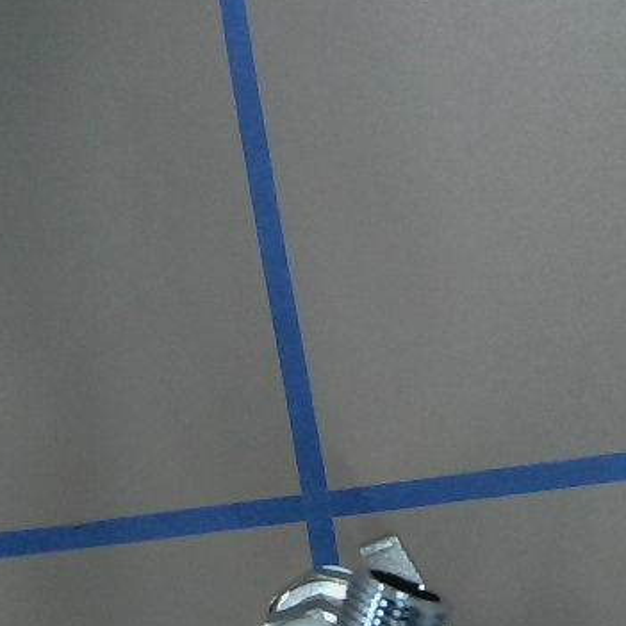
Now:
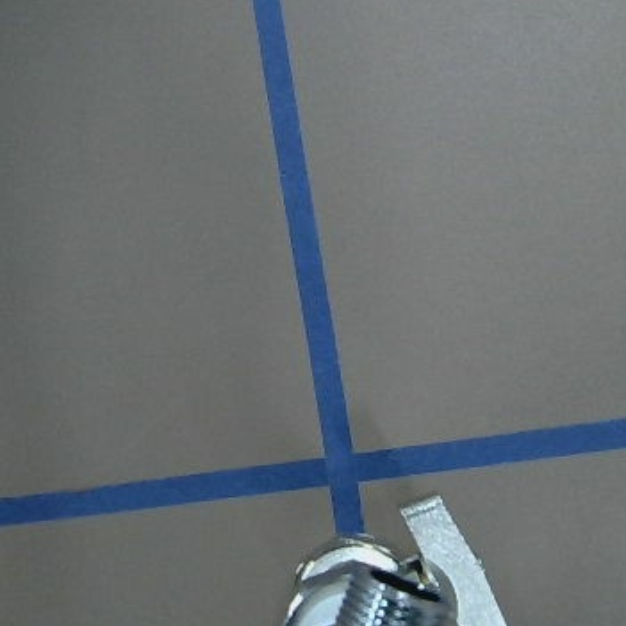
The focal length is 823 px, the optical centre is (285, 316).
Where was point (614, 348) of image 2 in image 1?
[572, 391]
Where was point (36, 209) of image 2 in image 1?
[35, 264]
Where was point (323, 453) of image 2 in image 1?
[300, 491]
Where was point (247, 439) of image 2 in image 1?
[229, 477]
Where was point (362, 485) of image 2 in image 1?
[336, 521]
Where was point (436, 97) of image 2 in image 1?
[401, 155]
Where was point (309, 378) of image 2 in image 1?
[286, 421]
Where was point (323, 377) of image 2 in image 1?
[299, 419]
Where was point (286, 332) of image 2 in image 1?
[264, 377]
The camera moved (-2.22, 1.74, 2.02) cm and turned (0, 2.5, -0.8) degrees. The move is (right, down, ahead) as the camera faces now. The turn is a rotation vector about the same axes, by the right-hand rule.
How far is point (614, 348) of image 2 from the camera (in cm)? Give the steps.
In image 1: (572, 391)
Lens distortion: small
Corrected for the turn = (572, 391) rotated by (0, -2.5, 0.8) degrees = (531, 394)
Shift in x = 531 − 614 = -83 px
Pixels from centre = 531 − 285 = 246 px
Depth = (focal length × move right − pixels from centre × move ahead) ÷ shift = (823 × (-2.22) − 246 × 2.02) ÷ (-83) = (-1827.06 − 496.92) ÷ (-83) = -2323.98 ÷ (-83) = 28.0 cm
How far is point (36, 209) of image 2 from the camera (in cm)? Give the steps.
In image 1: (35, 264)
Lens distortion: small
Corrected for the turn = (35, 264) rotated by (0, -2.5, 0.8) degrees = (-4, 259)
Shift in y = 259 − 209 = 50 px
Pixels from centre = 259 − 316 = -57 px
Depth = (focal length × move down − pixels from centre × move ahead) ÷ shift = (823 × 1.74 − (-57) × 2.02) ÷ 50 = (1432.02 − (-115.14)) ÷ 50 = 1547.16 ÷ 50 = 30.9 cm
